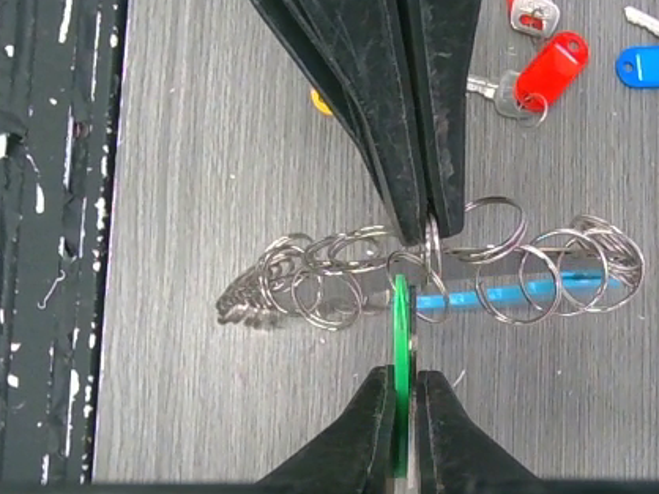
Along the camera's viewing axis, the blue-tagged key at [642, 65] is 13 in out.
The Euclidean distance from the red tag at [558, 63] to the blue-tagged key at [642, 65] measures 2 in.
